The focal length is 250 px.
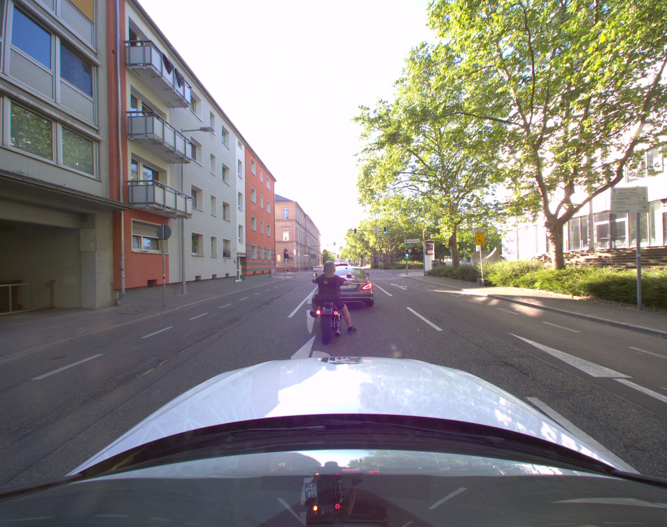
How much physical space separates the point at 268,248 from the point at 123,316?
21.2m

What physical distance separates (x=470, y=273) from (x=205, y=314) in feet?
52.6

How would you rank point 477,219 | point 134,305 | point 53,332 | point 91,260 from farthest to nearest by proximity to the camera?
point 477,219
point 134,305
point 91,260
point 53,332

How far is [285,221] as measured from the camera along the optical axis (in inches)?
1917

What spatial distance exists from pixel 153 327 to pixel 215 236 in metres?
11.2

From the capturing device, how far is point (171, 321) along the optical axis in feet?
23.6

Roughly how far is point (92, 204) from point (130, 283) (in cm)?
326

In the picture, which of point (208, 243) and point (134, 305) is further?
point (208, 243)

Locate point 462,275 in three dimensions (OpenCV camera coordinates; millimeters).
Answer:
(9072, 1006, 18284)

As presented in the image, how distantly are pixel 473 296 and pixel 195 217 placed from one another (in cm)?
1538

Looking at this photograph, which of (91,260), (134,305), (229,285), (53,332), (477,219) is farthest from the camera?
(477,219)

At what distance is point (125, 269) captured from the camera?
985 cm

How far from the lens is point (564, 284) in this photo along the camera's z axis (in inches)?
387

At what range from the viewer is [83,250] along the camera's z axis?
8.89 meters

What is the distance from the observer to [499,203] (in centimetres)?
1752

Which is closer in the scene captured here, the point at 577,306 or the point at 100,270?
the point at 577,306

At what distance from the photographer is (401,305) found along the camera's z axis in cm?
901

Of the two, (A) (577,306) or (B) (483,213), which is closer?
(A) (577,306)

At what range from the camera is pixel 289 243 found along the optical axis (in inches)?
1916

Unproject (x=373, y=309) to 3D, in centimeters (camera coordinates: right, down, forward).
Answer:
(114, 153, 816)

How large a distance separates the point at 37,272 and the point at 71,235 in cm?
181

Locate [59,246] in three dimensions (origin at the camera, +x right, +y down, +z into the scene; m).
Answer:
(-10.14, -0.54, 9.07)

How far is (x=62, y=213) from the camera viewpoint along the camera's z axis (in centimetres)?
832
